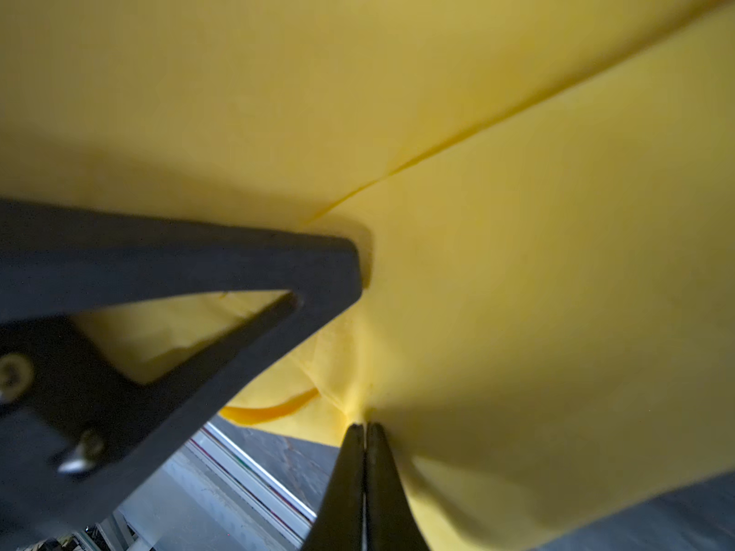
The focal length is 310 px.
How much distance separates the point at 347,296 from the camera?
0.074 metres

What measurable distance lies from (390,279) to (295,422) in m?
0.068

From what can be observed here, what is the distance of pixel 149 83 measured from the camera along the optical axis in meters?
0.059

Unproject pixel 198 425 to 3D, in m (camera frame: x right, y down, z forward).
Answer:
(-0.038, 0.031, 0.070)

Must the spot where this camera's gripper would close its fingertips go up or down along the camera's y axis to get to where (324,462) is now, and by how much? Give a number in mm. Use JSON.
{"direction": "down", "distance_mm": 29}

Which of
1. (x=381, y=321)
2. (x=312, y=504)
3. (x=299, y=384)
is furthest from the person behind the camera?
(x=312, y=504)

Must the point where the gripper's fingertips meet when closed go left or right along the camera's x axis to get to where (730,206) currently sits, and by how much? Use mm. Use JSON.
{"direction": "right", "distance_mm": 60}

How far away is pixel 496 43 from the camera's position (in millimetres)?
50

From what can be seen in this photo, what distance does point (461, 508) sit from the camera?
9.0 centimetres

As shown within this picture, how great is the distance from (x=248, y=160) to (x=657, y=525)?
0.407ft

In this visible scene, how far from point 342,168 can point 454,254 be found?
0.097 ft

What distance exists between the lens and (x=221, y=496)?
21.8 centimetres

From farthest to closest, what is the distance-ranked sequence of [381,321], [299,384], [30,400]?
[299,384] > [381,321] > [30,400]

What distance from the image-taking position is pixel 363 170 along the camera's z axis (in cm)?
6.6

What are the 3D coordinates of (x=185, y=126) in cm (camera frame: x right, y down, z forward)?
(-3.8, -2.9, 6.3)

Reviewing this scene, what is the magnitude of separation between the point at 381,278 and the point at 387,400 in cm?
3.5

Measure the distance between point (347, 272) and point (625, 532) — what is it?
0.093m

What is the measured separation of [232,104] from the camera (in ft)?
0.208

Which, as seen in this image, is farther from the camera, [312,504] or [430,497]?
[312,504]

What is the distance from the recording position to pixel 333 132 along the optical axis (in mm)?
63

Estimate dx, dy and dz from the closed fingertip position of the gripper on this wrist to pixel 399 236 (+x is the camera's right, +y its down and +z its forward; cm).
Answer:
(1.0, -5.6, -2.6)

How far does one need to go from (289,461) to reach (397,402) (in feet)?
0.314

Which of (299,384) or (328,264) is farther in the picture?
(299,384)

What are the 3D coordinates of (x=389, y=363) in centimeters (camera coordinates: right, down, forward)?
(0.6, 2.2, 8.5)

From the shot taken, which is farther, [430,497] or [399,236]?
[430,497]

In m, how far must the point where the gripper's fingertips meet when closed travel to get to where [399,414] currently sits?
0.018

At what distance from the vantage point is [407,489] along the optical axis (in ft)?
0.308
